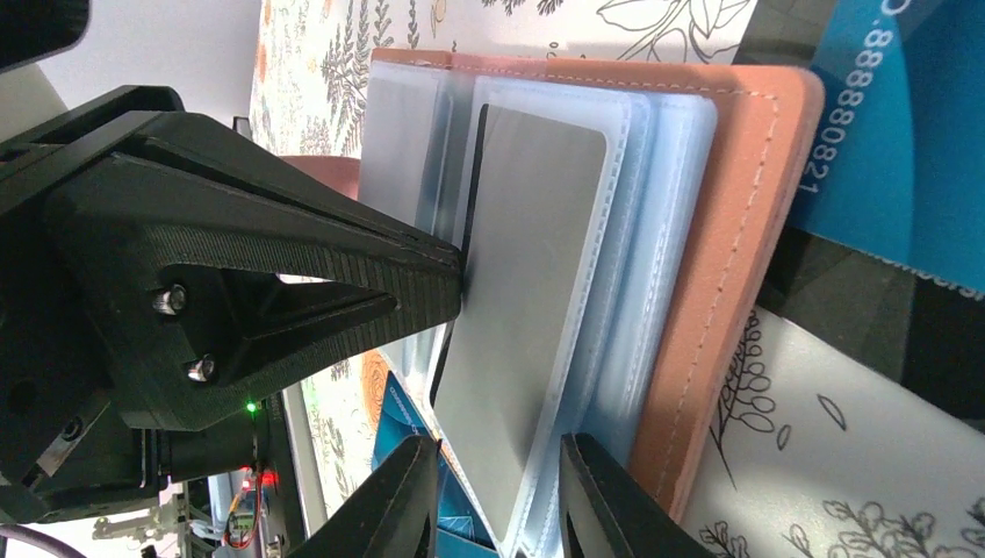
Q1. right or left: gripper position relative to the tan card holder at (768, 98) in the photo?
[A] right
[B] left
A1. [B] left

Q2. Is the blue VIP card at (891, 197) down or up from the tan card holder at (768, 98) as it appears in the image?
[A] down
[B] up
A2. [A] down

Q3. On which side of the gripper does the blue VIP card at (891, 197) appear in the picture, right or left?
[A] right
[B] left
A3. [A] right

